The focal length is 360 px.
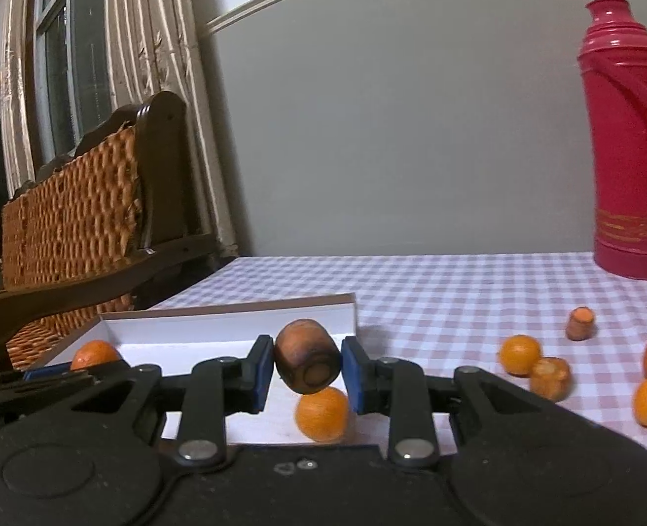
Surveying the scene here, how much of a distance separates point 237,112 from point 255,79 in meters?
0.085

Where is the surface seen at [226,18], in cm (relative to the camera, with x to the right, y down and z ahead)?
(-21.3, -55.0, 67.2)

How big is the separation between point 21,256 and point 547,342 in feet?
5.749

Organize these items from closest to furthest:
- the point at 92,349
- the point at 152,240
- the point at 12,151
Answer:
the point at 92,349, the point at 152,240, the point at 12,151

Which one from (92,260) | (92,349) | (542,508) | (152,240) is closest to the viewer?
(542,508)

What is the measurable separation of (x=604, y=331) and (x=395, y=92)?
486 mm

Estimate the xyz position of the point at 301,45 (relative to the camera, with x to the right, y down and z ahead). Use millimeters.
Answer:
(-39, -419, 621)

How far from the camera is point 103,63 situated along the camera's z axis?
4.264 ft

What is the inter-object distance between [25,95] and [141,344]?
1951 millimetres

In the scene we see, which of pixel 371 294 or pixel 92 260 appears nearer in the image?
pixel 371 294

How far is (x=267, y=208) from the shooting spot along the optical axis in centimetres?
77.6

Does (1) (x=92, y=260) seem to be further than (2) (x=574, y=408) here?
Yes

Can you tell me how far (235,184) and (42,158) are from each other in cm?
156.0

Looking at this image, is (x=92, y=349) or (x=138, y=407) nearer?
(x=138, y=407)

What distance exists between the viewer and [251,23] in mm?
654

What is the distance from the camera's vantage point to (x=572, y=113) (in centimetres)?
43.7

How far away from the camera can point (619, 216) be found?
1.155ft

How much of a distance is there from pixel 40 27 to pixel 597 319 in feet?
8.481

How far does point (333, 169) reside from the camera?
67.5 cm

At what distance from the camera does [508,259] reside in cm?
50.7

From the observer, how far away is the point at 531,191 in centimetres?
50.9

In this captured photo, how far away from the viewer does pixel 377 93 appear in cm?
58.6

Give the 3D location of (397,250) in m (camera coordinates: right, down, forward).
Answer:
(0.135, -0.022, 0.660)
